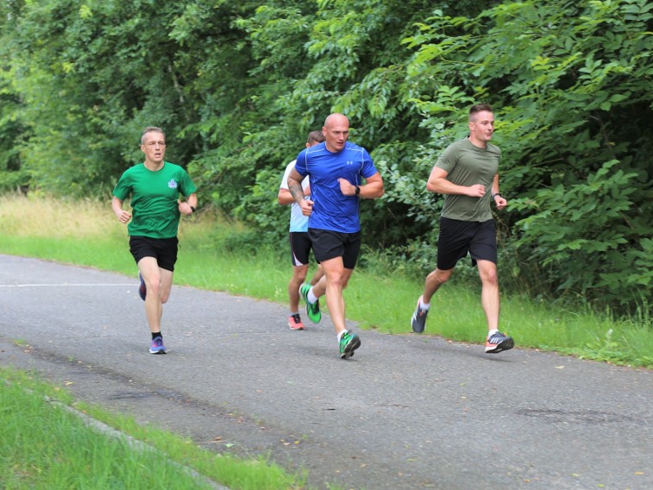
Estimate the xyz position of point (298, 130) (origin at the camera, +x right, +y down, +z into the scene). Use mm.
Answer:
(-451, -1812, 31609)

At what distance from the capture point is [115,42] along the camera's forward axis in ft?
132

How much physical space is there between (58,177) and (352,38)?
33.1m

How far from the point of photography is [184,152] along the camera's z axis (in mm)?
48812

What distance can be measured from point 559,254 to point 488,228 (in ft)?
7.23

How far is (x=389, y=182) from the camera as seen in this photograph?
25.1 metres

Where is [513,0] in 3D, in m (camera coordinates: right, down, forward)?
(1.88, -2.46, 20.06)

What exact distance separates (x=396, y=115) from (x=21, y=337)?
9.33m

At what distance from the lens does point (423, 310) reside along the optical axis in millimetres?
18016

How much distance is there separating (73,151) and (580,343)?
4080 cm

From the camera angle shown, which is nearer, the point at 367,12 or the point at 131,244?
the point at 131,244

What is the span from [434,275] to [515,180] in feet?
9.41

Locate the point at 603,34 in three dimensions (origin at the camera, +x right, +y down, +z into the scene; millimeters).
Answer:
(2521, -1912, 18157)

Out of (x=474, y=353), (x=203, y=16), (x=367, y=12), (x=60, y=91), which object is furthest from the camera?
(x=60, y=91)

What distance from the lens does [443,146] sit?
21.7 meters

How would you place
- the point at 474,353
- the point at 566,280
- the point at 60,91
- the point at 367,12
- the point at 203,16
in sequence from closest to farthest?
the point at 474,353 < the point at 566,280 < the point at 367,12 < the point at 203,16 < the point at 60,91

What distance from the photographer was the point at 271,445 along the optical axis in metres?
10.7

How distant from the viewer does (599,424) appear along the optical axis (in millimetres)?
11446

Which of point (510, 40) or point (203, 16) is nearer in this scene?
point (510, 40)

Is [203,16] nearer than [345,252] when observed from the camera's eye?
No

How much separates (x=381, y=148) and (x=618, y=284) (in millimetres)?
8240

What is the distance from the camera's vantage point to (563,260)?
68.1ft

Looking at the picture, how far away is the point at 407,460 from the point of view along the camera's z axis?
10125 mm
